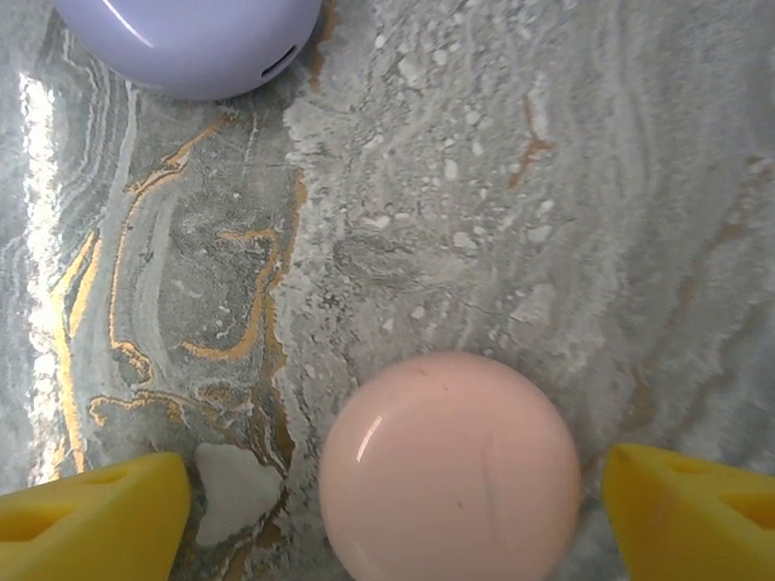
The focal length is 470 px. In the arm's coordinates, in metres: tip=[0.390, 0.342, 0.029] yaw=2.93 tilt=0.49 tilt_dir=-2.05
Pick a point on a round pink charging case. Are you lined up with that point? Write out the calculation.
Round pink charging case: at (448, 473)
Where the gripper would land: (394, 469)
Offset right in the image ≈ 0.006 m
Offset up in the image ≈ 0.004 m
Image right, in the arm's axes = (cos(yaw), sin(yaw)) = (cos(2.93), sin(2.93)) = (-0.978, 0.210)
Image up, in the arm's axes = (-sin(yaw), cos(yaw)) = (-0.210, -0.978)
Move = offset right × image right + offset up × image up = 0.006 × (-0.978, 0.210) + 0.004 × (-0.210, -0.978) = (-0.007, -0.003) m
Target = tip + move = (0.390, 0.342) + (-0.007, -0.003) = (0.383, 0.339) m
Length of the move = √((-0.007)² + (-0.003)²) = 0.008 m
Lined up (within 0.02 m)? 0.008 < 0.02, so yes
